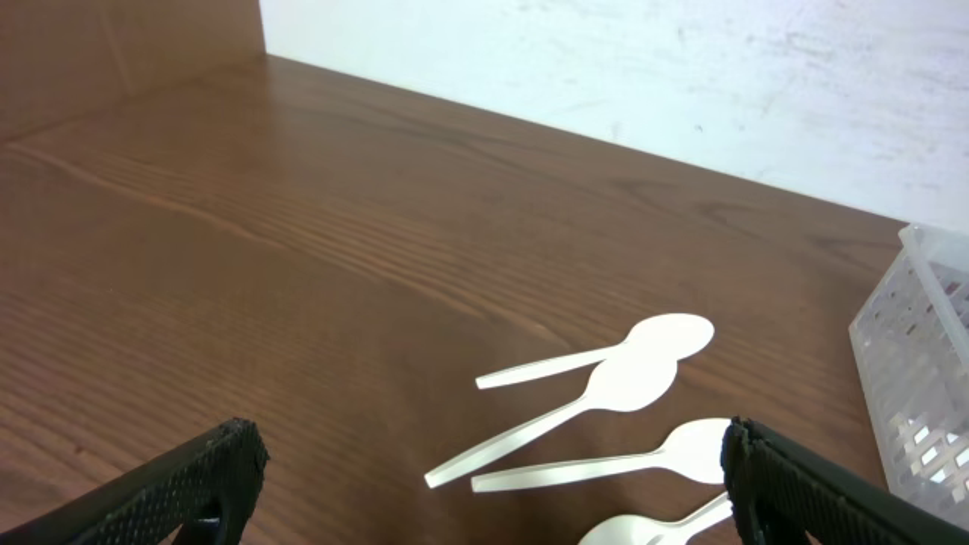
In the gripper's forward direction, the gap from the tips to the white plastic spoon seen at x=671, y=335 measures 21 centimetres.
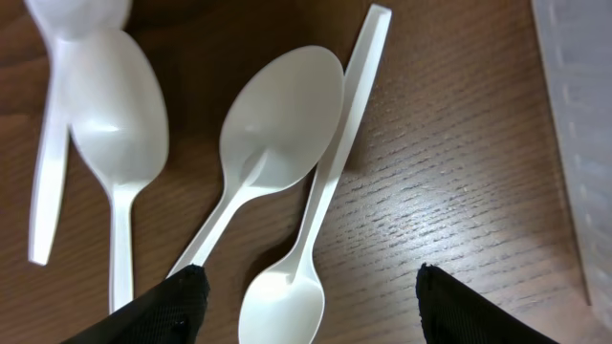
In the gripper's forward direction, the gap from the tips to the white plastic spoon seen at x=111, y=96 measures 4 centimetres.
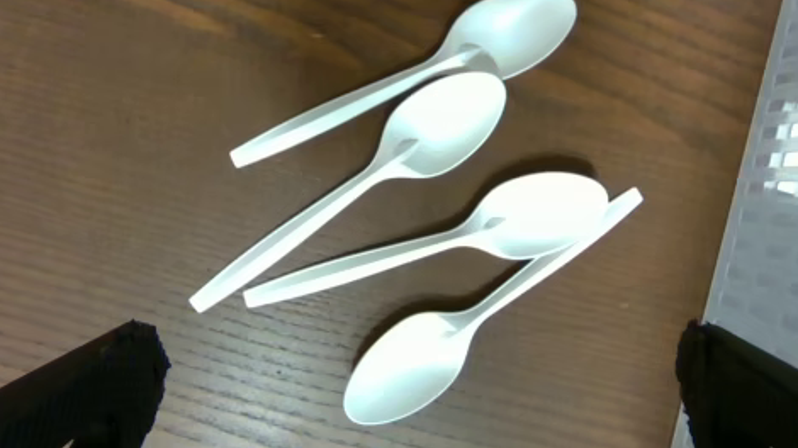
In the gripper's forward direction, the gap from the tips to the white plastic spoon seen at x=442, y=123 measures 16 centimetres.
